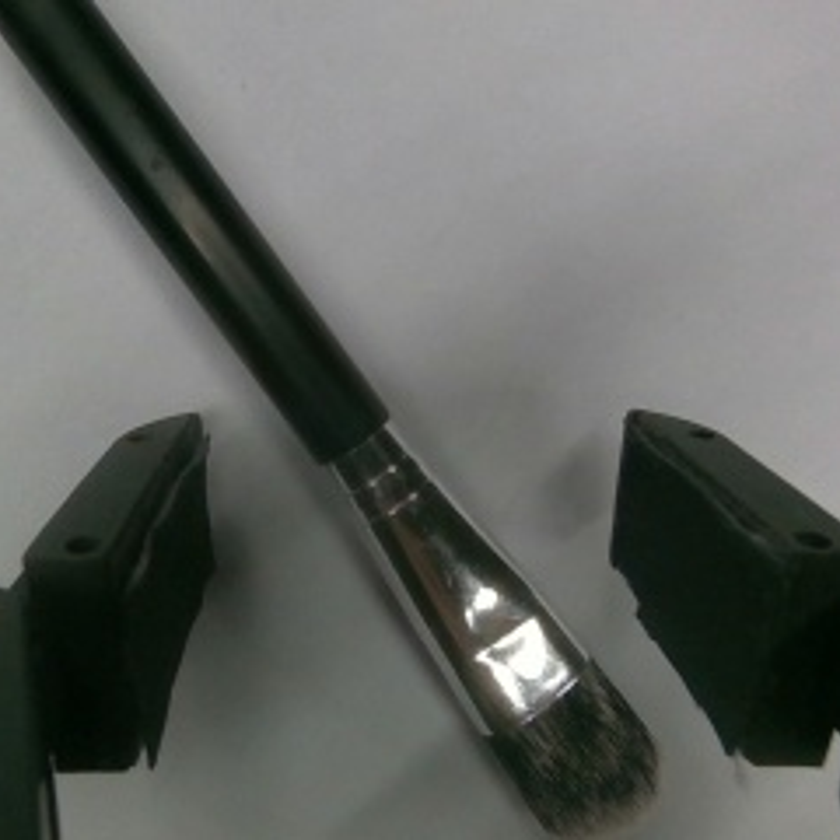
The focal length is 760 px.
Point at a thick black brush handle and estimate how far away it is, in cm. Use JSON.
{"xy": [78, 61], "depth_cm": 9.1}
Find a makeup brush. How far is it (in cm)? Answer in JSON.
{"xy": [547, 708], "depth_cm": 10.4}
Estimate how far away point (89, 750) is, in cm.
6.5
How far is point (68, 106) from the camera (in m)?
0.092
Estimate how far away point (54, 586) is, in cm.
6.1
